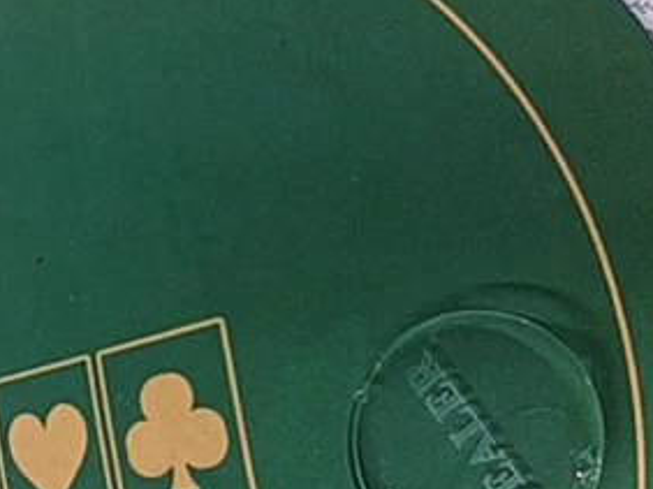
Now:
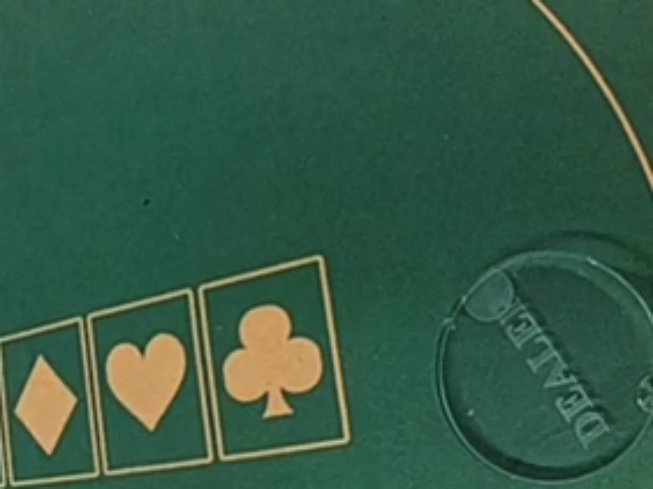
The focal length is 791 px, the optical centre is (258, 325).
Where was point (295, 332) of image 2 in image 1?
[198, 403]
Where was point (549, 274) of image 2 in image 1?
[474, 336]
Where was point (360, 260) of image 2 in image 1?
[264, 322]
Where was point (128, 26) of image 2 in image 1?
[17, 64]
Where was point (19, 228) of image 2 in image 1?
out of view
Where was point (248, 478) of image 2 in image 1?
out of view
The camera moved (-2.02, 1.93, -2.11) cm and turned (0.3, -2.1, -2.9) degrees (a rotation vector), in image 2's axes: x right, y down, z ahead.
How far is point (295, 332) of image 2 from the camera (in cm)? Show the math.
Match in image 1: (198, 403)
Lens distortion: small
Without the rotation = (198, 403) rotated by (-0.3, 2.1, 2.9) degrees = (223, 405)
Disparity in y = 405 - 332 = 73 px
Pixels from centre = 405 - 325 = 80 px
Depth = (focal length * move down - pixels from centre * move ahead) / disparity = (791 * 1.93 - 80 * (-2.11)) / 73 = (1526.63 - (-168.8)) / 73 = 1695.43 / 73 = 23.2 cm
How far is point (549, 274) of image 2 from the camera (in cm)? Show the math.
Match in image 1: (474, 336)
Lens distortion: too large to triangulate
Depth ≈ 19.8 cm
